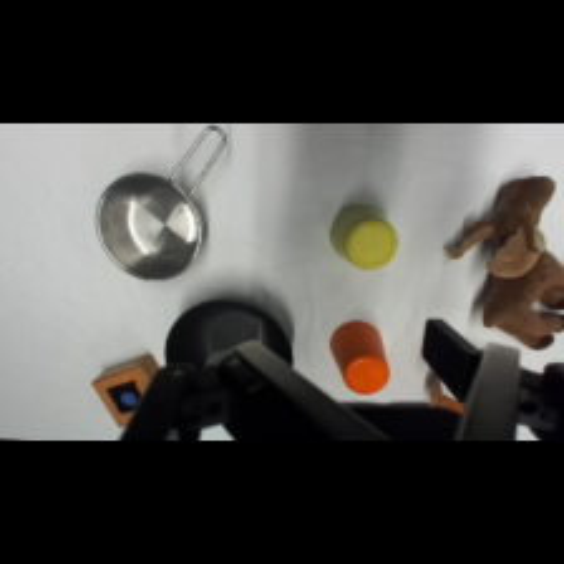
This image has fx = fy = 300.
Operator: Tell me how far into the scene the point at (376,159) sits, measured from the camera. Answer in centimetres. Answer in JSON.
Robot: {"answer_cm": 38.8}
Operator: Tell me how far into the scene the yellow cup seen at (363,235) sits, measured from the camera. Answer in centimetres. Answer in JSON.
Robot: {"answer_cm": 33.4}
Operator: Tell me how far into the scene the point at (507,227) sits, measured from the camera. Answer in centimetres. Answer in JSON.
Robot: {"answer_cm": 35.8}
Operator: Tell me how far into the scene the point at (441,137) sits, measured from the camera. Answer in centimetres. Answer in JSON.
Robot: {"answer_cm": 37.7}
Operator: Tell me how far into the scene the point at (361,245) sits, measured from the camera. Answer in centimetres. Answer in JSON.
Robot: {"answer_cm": 33.8}
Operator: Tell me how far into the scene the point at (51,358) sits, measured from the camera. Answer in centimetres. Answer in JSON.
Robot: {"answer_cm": 49.8}
